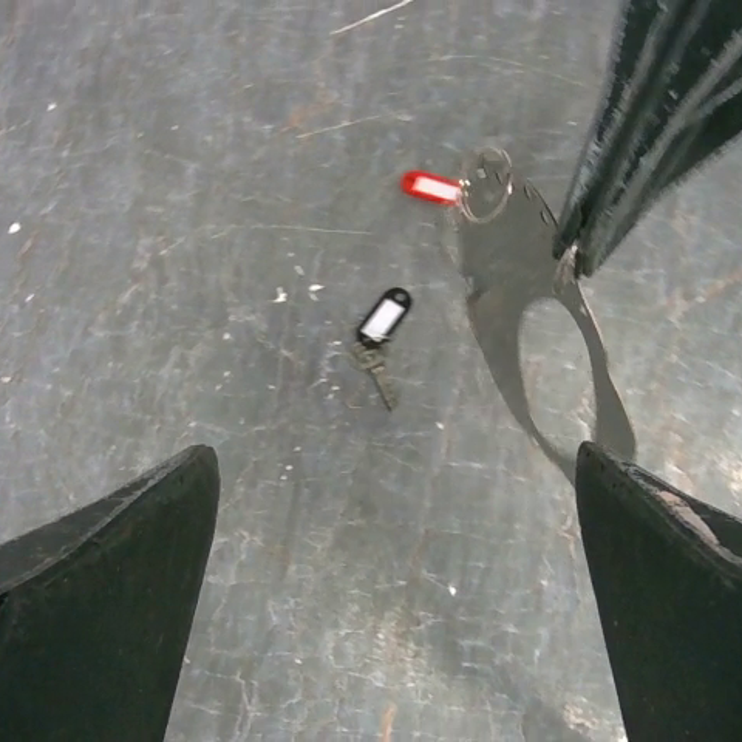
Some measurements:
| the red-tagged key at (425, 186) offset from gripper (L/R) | Right: 0.02 meters. |
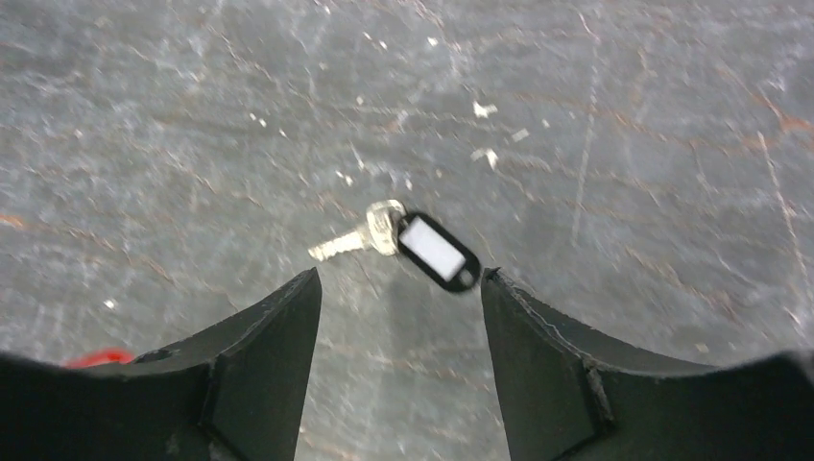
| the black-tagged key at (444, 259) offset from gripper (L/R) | Right: 0.02 meters. |
